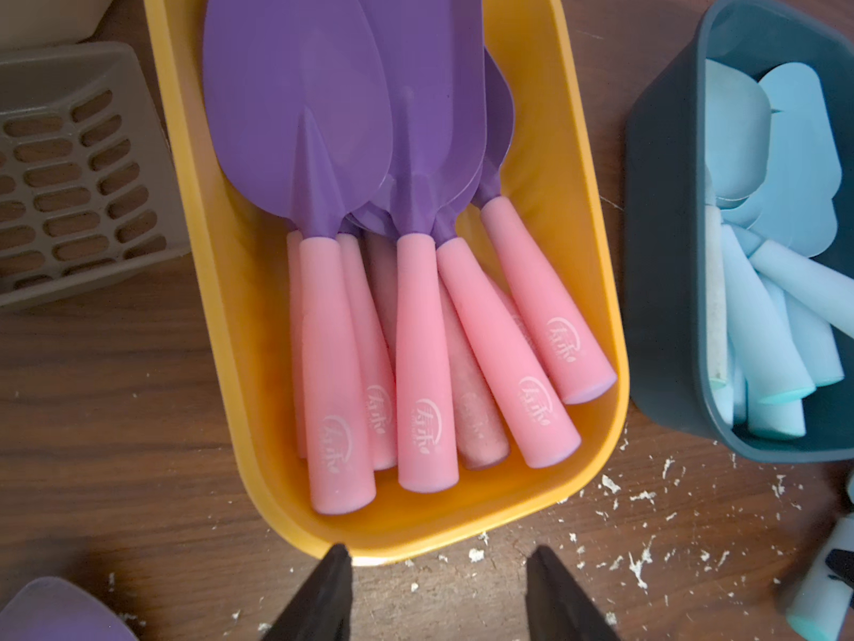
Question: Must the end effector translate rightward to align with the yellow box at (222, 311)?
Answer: No.

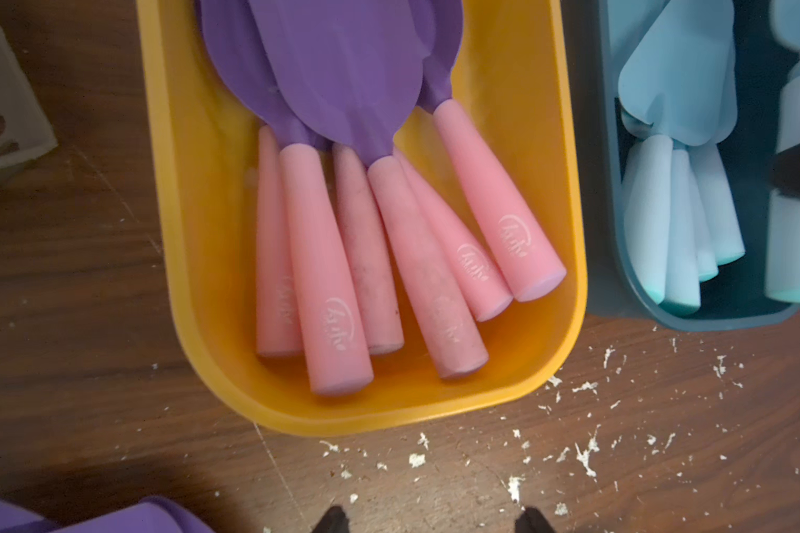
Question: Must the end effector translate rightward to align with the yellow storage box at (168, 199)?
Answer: No.

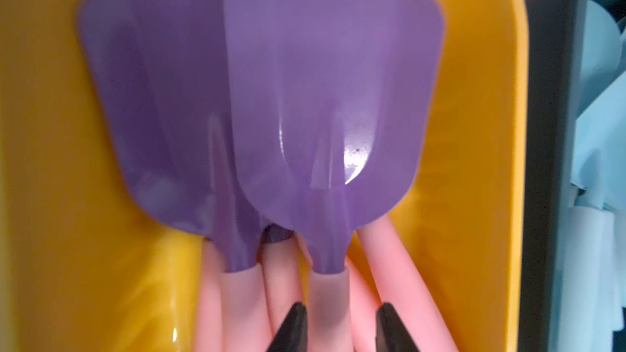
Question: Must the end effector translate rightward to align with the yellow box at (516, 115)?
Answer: Yes.

